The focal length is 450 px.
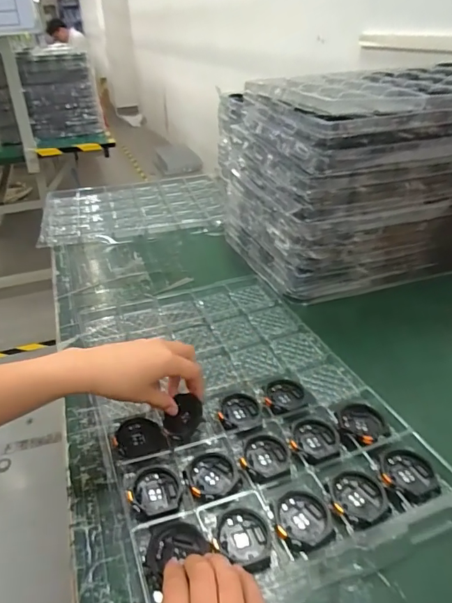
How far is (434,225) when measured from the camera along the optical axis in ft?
2.413

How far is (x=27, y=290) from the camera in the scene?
215.9 cm

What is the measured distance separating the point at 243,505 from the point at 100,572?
136mm

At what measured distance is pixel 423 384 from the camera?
0.575 metres

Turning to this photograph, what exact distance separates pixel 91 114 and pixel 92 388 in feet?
5.544

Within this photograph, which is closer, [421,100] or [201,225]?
[421,100]

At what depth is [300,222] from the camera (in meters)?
0.651

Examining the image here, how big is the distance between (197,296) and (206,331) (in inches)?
3.46

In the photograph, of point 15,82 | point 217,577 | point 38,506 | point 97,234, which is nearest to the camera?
point 217,577

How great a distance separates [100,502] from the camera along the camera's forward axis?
426mm

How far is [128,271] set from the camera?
2.646 feet

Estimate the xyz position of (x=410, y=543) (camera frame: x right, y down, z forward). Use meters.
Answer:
(0.153, 0.203, 0.397)

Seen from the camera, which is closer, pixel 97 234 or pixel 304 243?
pixel 304 243

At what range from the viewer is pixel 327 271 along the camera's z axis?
0.702 m

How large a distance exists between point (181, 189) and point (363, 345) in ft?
2.268

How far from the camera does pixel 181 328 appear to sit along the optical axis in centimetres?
64.8

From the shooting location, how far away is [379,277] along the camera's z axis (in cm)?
74.9

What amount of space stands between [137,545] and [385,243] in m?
0.551

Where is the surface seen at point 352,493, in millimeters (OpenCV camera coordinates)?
(116, 178, 434)

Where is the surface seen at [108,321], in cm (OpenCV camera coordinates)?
(-18.2, 2.9, 67.2)

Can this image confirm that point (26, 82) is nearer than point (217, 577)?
No

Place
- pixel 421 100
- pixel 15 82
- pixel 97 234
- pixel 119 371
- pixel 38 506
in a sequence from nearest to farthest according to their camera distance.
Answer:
pixel 119 371, pixel 421 100, pixel 97 234, pixel 38 506, pixel 15 82

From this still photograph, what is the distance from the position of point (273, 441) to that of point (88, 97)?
68.46 inches
